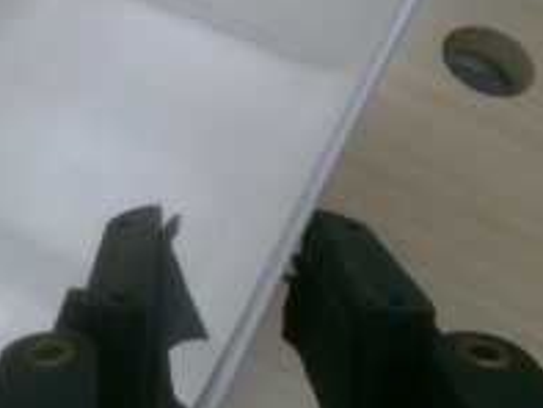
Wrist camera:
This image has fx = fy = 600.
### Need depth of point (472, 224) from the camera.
Approximately 0.281 m.

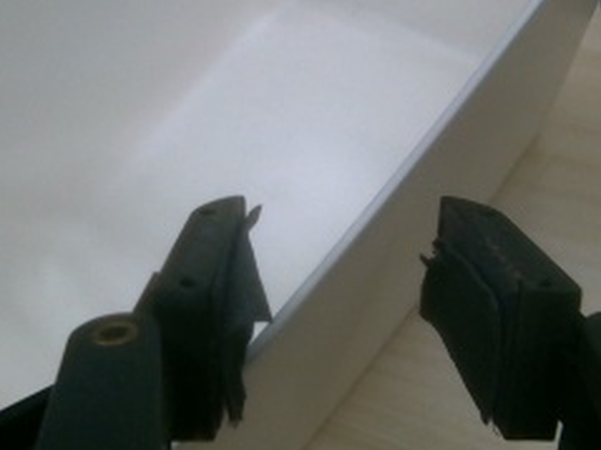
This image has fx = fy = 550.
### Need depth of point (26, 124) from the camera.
Approximately 0.253 m.

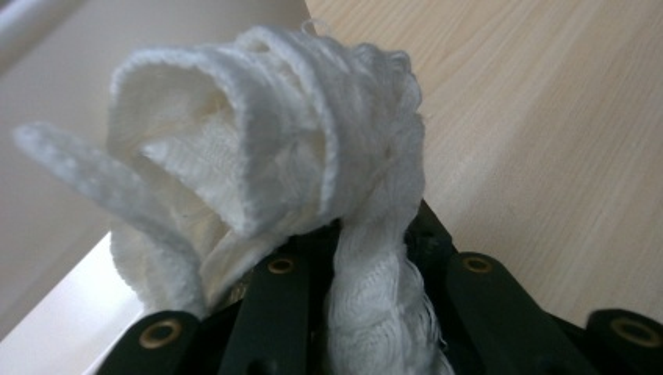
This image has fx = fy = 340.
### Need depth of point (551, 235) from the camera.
Approximately 0.149 m.

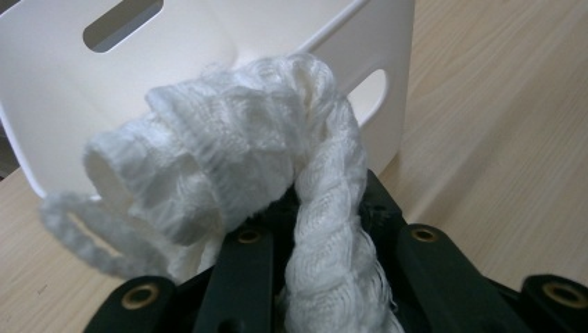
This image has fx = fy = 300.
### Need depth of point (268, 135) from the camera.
Approximately 0.072 m.

